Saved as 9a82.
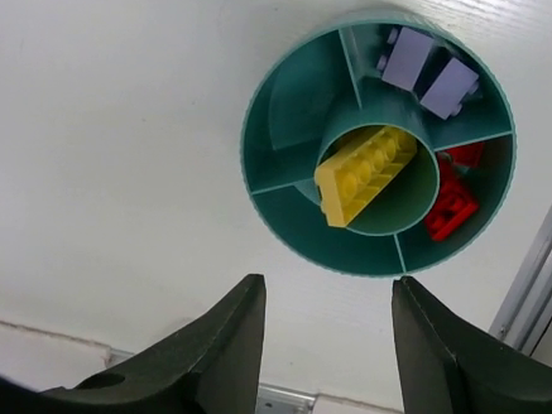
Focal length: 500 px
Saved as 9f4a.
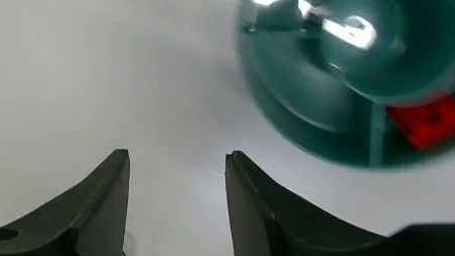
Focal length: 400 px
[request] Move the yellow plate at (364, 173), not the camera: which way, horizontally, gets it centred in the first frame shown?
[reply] Left.
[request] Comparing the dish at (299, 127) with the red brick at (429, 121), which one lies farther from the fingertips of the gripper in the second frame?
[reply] The red brick.
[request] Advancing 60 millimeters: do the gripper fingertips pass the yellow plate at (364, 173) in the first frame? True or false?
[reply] False.
